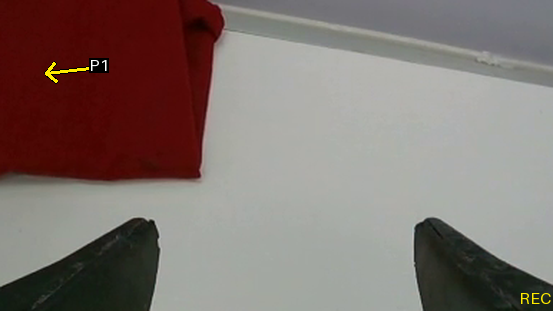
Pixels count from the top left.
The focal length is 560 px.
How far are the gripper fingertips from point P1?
0.395 m
